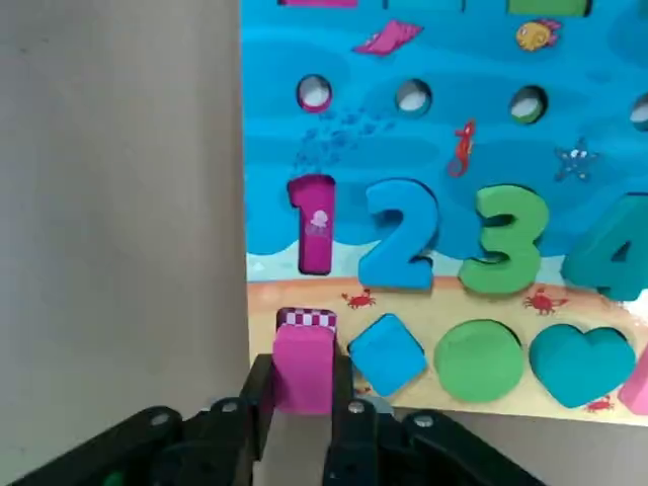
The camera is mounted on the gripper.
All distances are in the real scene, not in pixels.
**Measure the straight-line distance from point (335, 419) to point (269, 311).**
It comes to 4.9 centimetres.

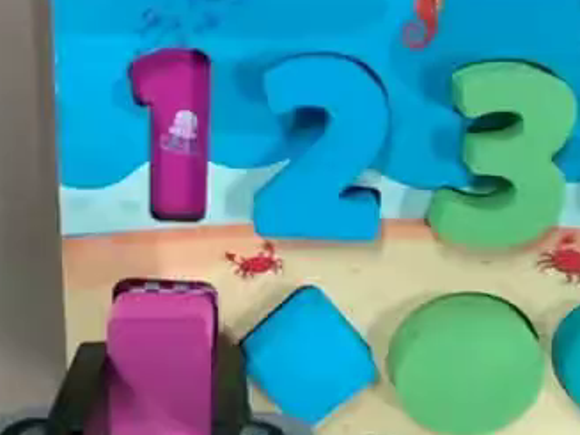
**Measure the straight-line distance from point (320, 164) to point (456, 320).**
It comes to 4.6 centimetres.

